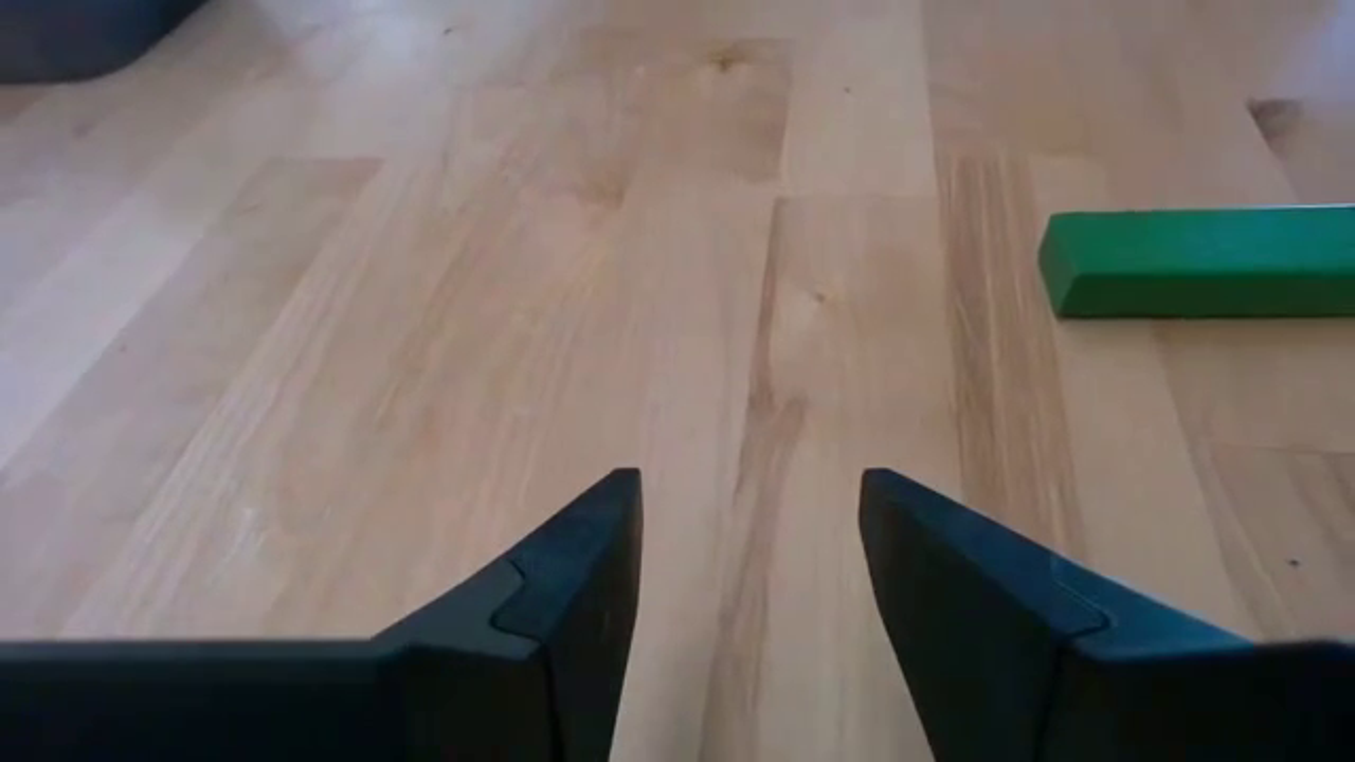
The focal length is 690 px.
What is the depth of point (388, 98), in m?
0.27
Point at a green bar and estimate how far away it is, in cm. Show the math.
Location: (1193, 263)
Opposite edges: (1197, 210), (1197, 316)
Size in the image = 316 - 210 = 106 px
Actual size ≈ 2.6 cm
Distance = focal length · actual size / size in the image = 690 · 2.6 / 106 = 16.9 cm
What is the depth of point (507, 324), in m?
0.19
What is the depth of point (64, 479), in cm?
17.0
